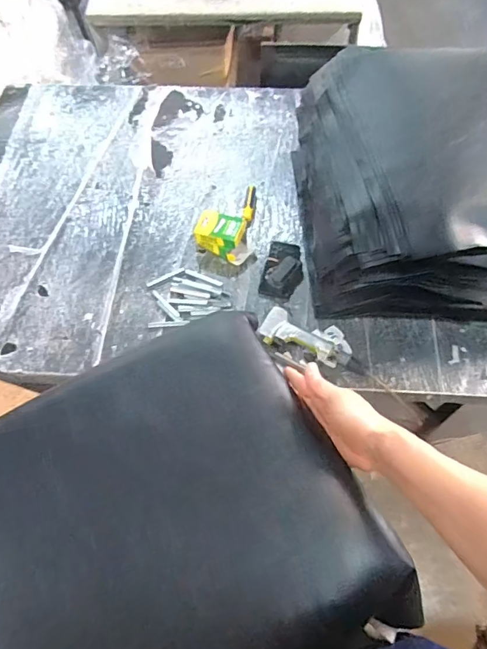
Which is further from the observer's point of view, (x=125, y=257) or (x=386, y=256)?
(x=125, y=257)

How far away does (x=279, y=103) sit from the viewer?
150.0cm

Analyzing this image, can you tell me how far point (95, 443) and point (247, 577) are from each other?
22.5 centimetres

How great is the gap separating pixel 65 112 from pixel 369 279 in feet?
3.866

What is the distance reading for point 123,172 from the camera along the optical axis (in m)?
1.363

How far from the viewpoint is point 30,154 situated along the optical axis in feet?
4.657

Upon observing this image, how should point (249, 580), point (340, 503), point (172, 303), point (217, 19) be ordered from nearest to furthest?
point (249, 580)
point (340, 503)
point (172, 303)
point (217, 19)

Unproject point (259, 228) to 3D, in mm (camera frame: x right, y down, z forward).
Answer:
(44, -256, 1241)

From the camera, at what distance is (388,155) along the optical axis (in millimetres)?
947

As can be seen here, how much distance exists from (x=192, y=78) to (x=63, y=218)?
145.8cm

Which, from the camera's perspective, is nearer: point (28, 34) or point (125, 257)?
point (125, 257)

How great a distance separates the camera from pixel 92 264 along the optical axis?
47.17 inches

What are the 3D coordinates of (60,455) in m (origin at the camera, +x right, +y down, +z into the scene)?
(-0.211, 0.152, 0.530)

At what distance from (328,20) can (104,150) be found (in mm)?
1287

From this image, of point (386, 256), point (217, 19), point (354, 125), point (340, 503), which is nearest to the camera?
point (340, 503)

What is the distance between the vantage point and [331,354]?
1.018m

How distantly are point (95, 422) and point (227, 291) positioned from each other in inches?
25.04

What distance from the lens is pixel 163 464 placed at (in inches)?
20.42

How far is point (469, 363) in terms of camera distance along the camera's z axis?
1.027 metres

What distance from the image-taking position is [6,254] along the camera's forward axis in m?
1.220

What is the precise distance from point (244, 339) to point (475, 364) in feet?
2.137

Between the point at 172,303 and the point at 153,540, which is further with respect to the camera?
the point at 172,303

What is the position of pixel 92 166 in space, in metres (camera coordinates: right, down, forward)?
(-0.448, -0.470, 1.385)
